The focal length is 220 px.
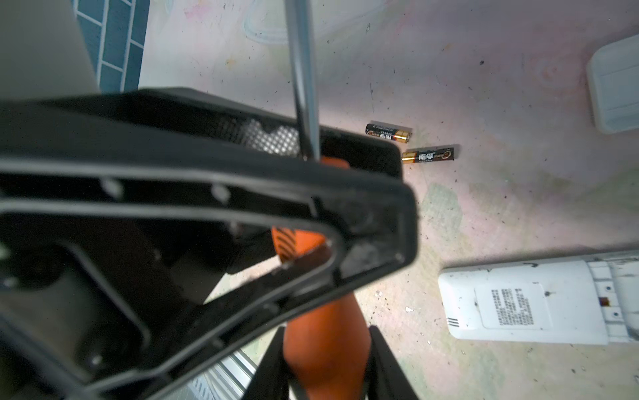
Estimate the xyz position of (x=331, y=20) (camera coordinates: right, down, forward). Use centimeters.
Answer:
(0.8, -20.4, 26.0)

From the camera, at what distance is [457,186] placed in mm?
202

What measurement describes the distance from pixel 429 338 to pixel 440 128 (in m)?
0.185

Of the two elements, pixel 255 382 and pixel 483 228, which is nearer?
pixel 255 382

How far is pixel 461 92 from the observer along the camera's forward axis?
20.0 cm

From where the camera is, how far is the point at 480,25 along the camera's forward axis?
19.3cm

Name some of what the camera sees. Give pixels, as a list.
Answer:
- handle (324, 346)

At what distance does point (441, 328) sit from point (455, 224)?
0.091 metres

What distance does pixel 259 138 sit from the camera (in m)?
0.063

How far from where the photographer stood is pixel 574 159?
16.6cm

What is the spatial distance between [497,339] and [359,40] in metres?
0.293

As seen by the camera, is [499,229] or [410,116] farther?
[410,116]

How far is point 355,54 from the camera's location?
0.807ft

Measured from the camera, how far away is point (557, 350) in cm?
17.2

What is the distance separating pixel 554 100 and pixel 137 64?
73.2 centimetres

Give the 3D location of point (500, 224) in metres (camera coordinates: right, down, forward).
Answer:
(0.146, 0.011, 0.188)

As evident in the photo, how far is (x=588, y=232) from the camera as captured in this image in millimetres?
163

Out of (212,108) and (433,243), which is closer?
(212,108)
